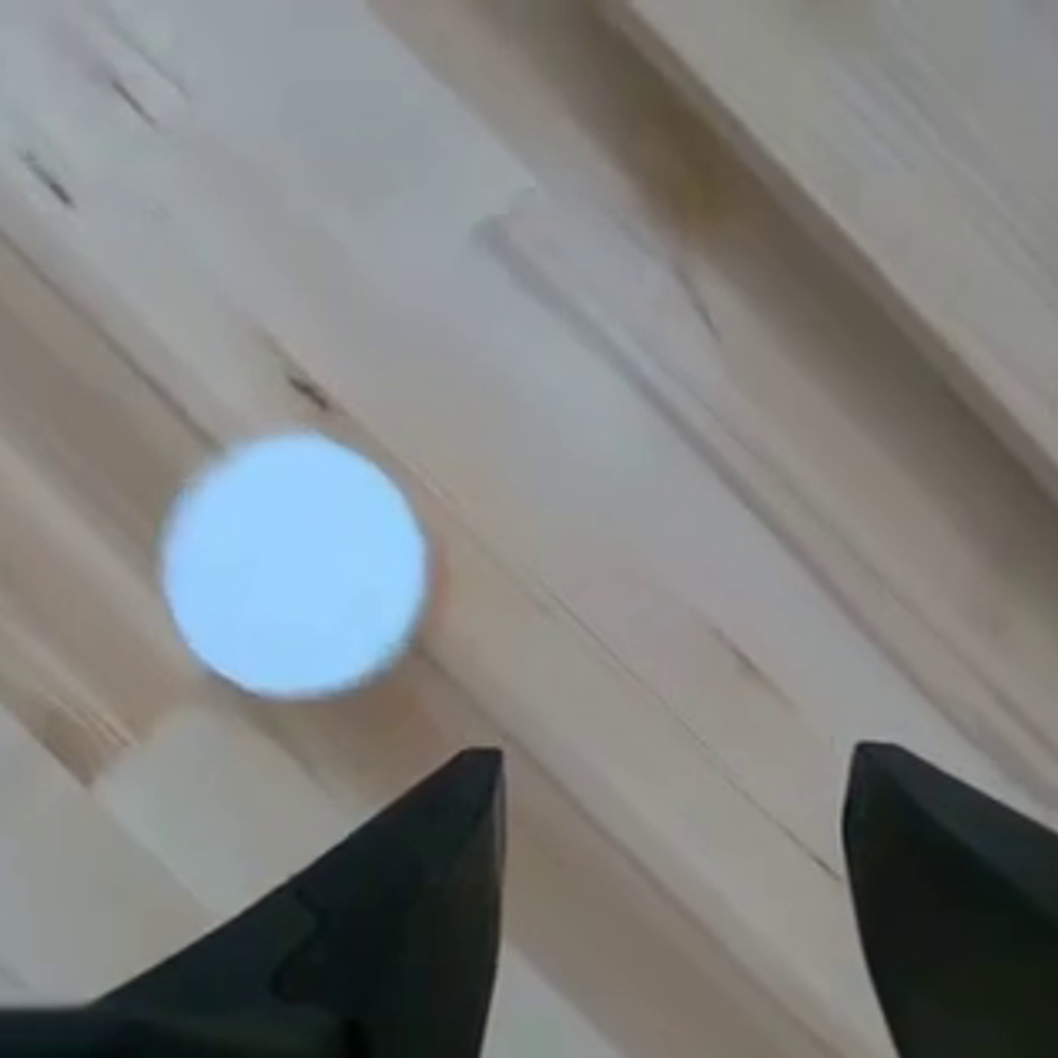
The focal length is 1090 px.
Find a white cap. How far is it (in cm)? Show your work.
Pixel: (289, 537)
Endpoints: (236, 450), (354, 686)
Size in the image = sqrt((354 - 236)**2 + (686 - 450)**2) = 264 px
True size ~ 4.6 cm
Depth = focal length * true size / size in the image = 1090 * 4.6 / 264 = 19.0 cm
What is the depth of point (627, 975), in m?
0.258
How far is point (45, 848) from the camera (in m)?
0.253
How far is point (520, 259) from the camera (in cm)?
25.3
